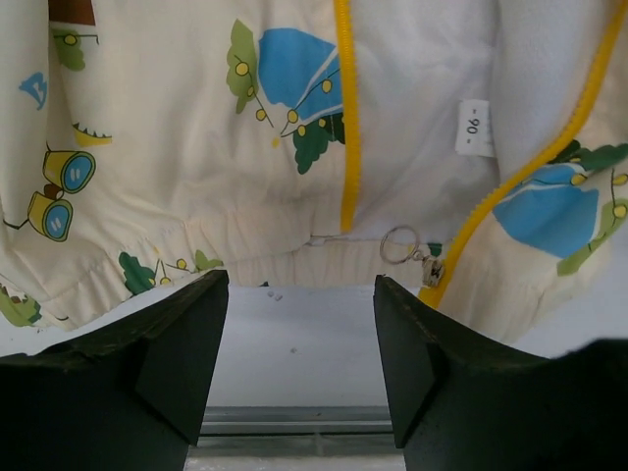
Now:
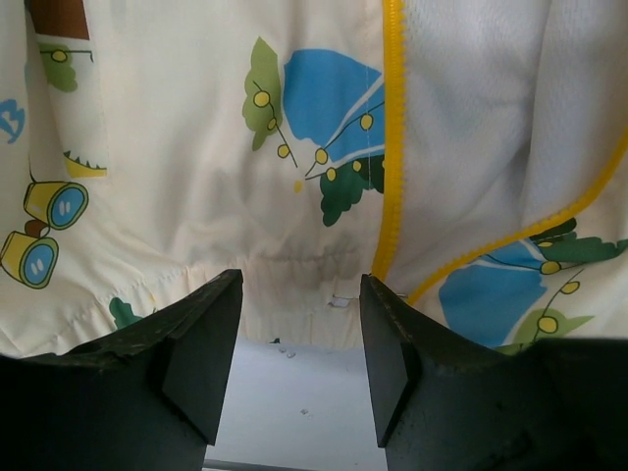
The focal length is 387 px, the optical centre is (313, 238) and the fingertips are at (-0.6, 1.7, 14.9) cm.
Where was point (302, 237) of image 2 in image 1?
[282, 185]
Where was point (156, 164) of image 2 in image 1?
[154, 130]
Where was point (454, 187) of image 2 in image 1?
[402, 134]
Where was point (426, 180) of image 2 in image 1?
[378, 130]
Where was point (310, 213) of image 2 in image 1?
[287, 164]
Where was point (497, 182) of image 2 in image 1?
[435, 125]
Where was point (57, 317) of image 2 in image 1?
[77, 266]
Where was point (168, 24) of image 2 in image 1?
[161, 10]
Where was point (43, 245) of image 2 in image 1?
[60, 206]
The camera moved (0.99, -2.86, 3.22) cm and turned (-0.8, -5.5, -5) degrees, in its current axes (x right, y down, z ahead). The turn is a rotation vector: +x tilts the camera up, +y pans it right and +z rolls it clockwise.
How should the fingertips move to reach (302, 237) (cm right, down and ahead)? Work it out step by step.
Match in image 1: (282, 185)
Lens distortion: small
Corrected for the turn = (282, 185) rotated by (0.8, 5.5, 5) degrees = (324, 179)
Shift in y = 179 - 237 = -58 px
Pixels from centre = 179 - 238 = -59 px
Depth = (focal length * move down - pixels from centre * move ahead) / shift = (387 * (-2.86) - (-59) * 3.22) / (-58) = (-1106.82 - (-189.98)) / (-58) = -916.84 / (-58) = 15.8 cm
Right of the camera = (x - centre x) * depth / focal length = (302 - 313) * 15.8 / 387 = -0.4 cm
Down from the camera = (y - centre y) * depth / focal length = (237 - 238) * 15.8 / 387 = 0.0 cm
Offset = (right, down, depth) - fingertips = (-0.4, 0.0, 15.8) - (-0.6, 1.7, 14.9) = (0.2, -1.7, 0.9) cm
Between the fingers? no
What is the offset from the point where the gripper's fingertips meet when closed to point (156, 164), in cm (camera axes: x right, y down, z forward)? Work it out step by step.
Match in image 1: (154, 130)
Lens distortion: small
Corrected for the turn = (154, 130) rotated by (0.8, 5.5, 5) degrees = (205, 116)
Shift in x = 205 - 156 = 49 px
Pixels from centre = 205 - 313 = -108 px
Depth = (focal length * move right - pixels from centre * move ahead) / shift = (387 * 0.99 - (-108) * 3.22) / 49 = (383.13 - (-347.76)) / 49 = 730.89 / 49 = 14.9 cm
Right of the camera = (x - centre x) * depth / focal length = (156 - 313) * 14.9 / 387 = -6.0 cm
Down from the camera = (y - centre y) * depth / focal length = (164 - 238) * 14.9 / 387 = -2.8 cm
Offset = (right, down, depth) - fingertips = (-6.0, -2.8, 14.9) - (-0.6, 1.7, 14.9) = (-5.4, -4.5, 0.0) cm
Between the fingers? no
